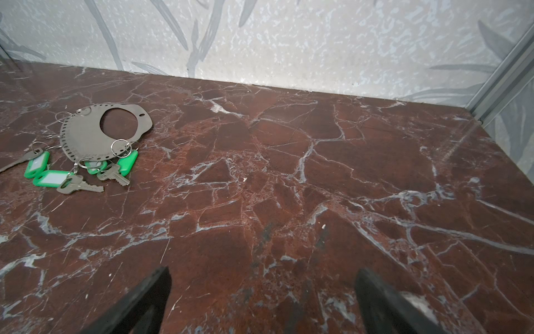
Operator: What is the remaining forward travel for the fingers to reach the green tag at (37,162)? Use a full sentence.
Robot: The forward offset of the green tag at (37,162) from the gripper's fingertips along the tool axis is 169 millimeters.
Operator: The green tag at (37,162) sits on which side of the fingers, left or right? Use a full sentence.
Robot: Horizontally, the green tag at (37,162) is offset from the gripper to the left.
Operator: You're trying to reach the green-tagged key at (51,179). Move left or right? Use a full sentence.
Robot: In this image, the green-tagged key at (51,179) sits on the gripper's left.
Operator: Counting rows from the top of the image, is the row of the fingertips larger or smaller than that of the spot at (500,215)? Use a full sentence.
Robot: The row number is larger for the fingertips.
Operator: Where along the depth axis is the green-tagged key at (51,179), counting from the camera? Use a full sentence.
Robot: Seen from the camera, the green-tagged key at (51,179) lies at a depth of 233 millimeters.
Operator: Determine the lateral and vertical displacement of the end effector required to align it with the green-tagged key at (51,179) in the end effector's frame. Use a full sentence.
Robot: The alignment correction needed for the green-tagged key at (51,179) in the gripper's own frame is 257 millimeters left and 28 millimeters down.
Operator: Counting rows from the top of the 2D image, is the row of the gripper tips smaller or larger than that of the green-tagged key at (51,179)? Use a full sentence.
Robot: The row number is larger for the gripper tips.
